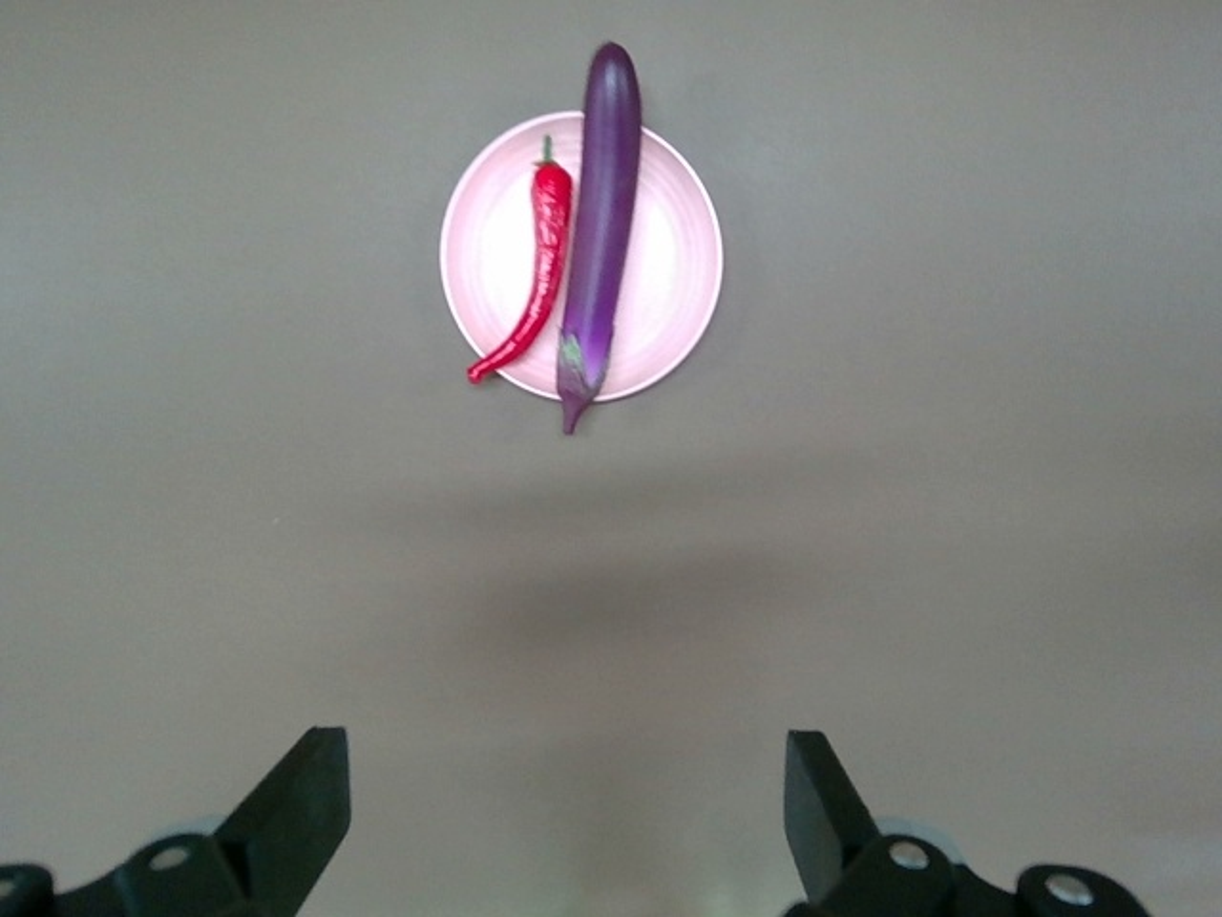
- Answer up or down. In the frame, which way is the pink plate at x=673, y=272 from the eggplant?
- Down.
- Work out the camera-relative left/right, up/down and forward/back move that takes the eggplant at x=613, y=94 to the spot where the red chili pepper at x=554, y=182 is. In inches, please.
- Left by 1.6 inches / down by 1.6 inches / forward by 1.6 inches.
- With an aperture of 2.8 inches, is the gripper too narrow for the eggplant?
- Nope.
